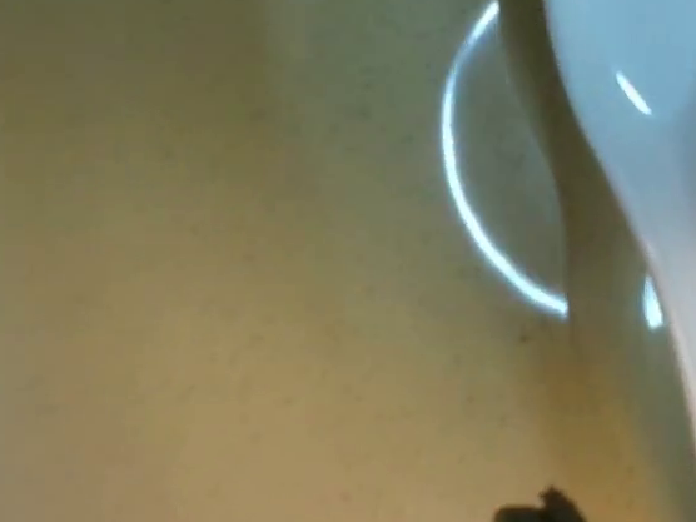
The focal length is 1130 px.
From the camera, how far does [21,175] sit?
0.184m

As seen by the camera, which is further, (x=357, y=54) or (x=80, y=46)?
(x=357, y=54)

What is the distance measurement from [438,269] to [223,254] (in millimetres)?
48

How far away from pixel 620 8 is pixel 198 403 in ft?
0.362

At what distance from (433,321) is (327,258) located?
0.086 ft

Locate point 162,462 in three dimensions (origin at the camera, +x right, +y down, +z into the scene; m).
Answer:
(-0.031, 0.034, 0.190)

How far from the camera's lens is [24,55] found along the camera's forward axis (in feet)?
0.600

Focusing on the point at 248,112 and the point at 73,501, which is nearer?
the point at 73,501

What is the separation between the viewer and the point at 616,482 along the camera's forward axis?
0.229 metres

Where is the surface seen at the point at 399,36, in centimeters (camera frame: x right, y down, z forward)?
(1.0, -4.5, 23.1)

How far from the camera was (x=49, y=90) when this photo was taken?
7.33 inches

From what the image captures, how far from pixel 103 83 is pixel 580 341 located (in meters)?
0.111

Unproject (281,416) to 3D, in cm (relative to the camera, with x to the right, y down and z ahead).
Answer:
(-1.2, 2.9, 21.0)

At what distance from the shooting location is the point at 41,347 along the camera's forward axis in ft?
0.602

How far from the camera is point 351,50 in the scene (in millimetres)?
229

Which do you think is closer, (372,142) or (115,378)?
(115,378)

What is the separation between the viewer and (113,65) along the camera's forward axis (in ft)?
0.630

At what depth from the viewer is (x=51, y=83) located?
18.6 cm

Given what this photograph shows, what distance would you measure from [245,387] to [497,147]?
7.4cm

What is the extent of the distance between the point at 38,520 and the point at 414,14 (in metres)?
0.122

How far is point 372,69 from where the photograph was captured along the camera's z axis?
231 millimetres
